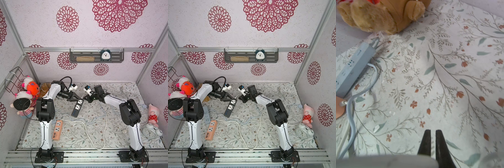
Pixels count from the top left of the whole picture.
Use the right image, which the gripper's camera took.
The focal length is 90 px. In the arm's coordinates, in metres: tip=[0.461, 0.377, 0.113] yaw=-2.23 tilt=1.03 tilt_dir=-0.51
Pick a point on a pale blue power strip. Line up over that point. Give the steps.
Pale blue power strip: at (350, 69)
Going straight down, the gripper lands at: (445, 139)
Gap right in the image ≈ -0.266 m
Gap up in the image ≈ 0.164 m
Image right, in the arm's axes = (cos(yaw), sin(yaw)) = (cos(-2.23), sin(-2.23)) = (-0.612, -0.790)
Image up, in the arm's axes = (-sin(yaw), cos(yaw)) = (0.790, -0.612)
Move = gap right × image right + gap up × image up = -0.266 × (-0.612, -0.790) + 0.164 × (0.790, -0.612) = (0.292, 0.110) m
New position = tip + move = (0.461, 0.377) + (0.292, 0.110) = (0.753, 0.487) m
Distance to move = √(0.292² + 0.110²) = 0.312 m
Already lined up (within 0.02 m)? 0.312 ≥ 0.02, so no
